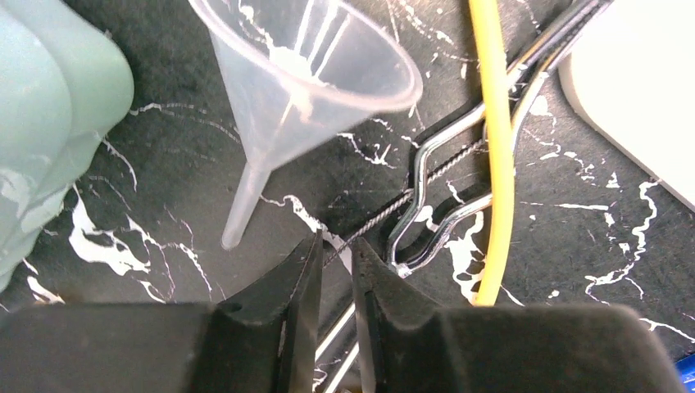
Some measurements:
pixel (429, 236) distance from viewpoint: 146 millimetres.
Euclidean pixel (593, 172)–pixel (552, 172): 14 millimetres.
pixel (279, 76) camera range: 113 millimetres.
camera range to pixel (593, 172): 128 millimetres.
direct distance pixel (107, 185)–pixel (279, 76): 97 millimetres.
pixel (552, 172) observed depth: 130 millimetres.
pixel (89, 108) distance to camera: 102 millimetres.
